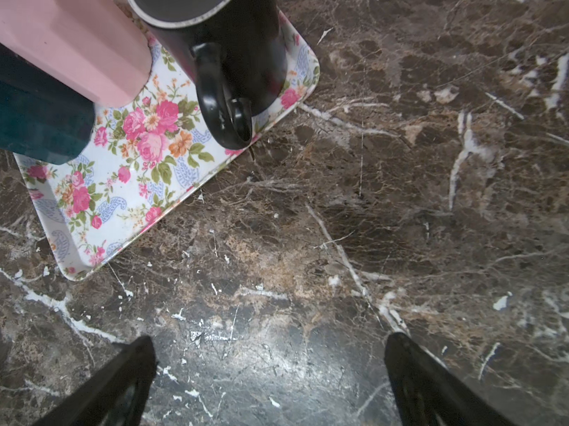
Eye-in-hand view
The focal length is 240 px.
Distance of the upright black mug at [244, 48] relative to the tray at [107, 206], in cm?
~19.7 cm

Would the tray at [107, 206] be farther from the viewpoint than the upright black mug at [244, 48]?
yes

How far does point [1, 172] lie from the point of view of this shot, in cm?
26.3 cm or so.

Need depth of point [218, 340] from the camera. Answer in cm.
Maybe 20.5 cm.

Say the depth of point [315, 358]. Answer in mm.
The camera is 191 mm from point [315, 358].

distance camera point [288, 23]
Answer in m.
Roughly 0.199 m from the viewpoint.

